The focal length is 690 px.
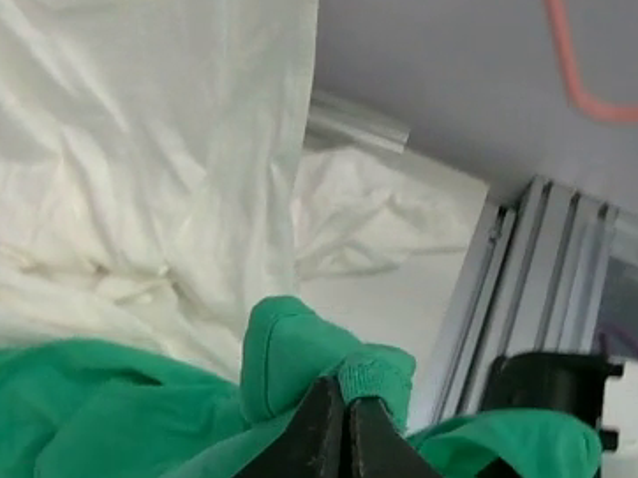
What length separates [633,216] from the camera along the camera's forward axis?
2.244 feet

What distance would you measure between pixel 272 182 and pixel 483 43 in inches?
9.27

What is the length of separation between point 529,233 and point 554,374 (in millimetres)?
273

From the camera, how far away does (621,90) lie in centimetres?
57.2

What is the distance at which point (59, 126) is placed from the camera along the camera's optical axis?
51.0cm

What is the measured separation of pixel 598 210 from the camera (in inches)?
26.81

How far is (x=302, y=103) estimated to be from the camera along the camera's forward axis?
1.511 feet

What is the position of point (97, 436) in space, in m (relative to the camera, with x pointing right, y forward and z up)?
(-0.139, 0.425, -0.124)

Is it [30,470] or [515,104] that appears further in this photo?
[515,104]

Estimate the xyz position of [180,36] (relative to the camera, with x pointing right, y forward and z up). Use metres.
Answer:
(-0.090, 0.465, 0.131)

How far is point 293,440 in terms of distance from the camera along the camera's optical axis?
0.104m

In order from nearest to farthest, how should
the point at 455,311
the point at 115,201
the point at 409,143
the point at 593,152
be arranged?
the point at 115,201 < the point at 455,311 < the point at 593,152 < the point at 409,143

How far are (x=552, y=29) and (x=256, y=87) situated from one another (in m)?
0.250

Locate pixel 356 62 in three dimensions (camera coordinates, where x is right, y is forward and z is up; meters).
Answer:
(0.036, 0.653, 0.161)

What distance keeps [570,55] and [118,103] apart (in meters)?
0.346

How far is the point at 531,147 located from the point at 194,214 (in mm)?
340

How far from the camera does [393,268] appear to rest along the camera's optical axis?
602 millimetres

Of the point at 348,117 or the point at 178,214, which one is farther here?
the point at 348,117

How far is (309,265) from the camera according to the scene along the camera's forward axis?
0.575 m

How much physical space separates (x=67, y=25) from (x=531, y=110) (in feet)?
1.282

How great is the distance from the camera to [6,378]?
1.456 feet

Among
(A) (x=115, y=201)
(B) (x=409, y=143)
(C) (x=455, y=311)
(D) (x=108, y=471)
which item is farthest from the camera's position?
(B) (x=409, y=143)

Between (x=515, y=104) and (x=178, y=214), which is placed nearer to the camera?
(x=178, y=214)
